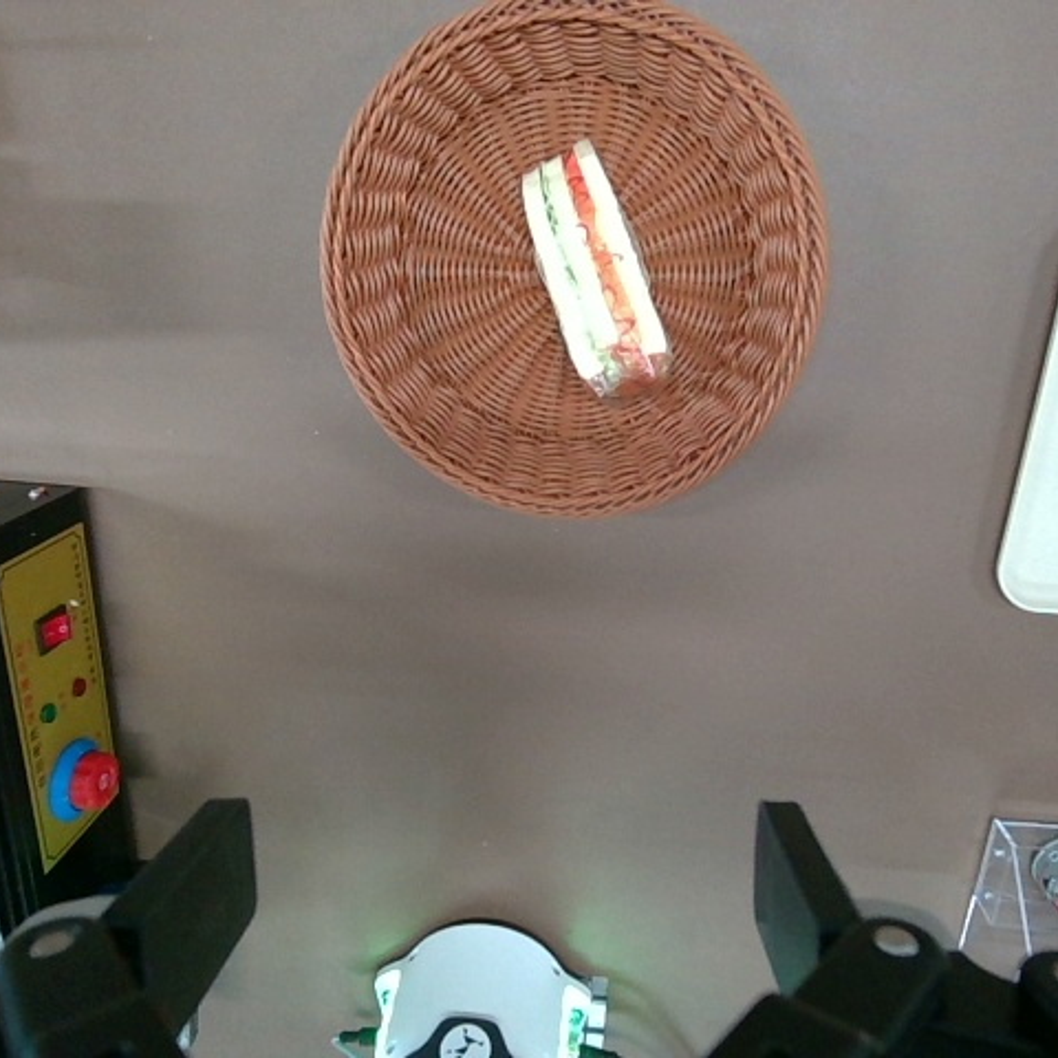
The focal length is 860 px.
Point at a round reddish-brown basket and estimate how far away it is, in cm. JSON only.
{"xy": [415, 329], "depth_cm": 55.2}
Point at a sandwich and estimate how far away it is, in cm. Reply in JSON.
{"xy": [596, 270], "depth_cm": 45.5}
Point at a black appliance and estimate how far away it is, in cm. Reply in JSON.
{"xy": [49, 704], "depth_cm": 56.8}
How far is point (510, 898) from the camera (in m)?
0.709
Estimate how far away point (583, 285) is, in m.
0.454
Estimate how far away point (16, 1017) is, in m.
0.092
